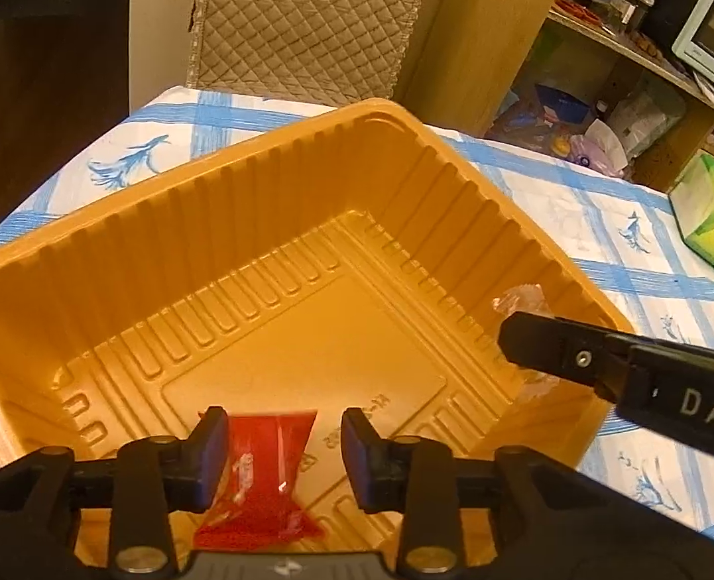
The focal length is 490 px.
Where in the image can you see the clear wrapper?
(522, 299)

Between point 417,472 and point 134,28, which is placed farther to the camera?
point 134,28

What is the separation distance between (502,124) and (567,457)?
0.88 meters

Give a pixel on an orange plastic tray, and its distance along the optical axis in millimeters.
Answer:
(181, 250), 226 millimeters

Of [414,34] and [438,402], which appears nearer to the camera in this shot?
[438,402]

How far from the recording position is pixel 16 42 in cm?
151.7

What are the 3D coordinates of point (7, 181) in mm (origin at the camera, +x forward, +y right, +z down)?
(1120, -975, -319)

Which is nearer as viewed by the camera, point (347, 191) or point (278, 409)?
point (278, 409)

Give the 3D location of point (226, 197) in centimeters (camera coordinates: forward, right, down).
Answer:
(23.0, -6.2, -4.5)

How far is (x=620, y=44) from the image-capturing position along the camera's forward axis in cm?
76.2

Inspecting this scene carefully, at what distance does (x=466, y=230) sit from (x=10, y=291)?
238 mm

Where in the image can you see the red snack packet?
[267,475]

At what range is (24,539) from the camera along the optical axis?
52 millimetres

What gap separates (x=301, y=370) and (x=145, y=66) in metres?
1.17

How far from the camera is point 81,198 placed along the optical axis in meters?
0.26

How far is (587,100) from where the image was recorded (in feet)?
4.11

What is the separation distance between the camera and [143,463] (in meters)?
0.08

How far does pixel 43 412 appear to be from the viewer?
16.5cm

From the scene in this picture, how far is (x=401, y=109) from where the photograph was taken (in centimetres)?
29.0

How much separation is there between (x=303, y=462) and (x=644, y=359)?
15.7 cm
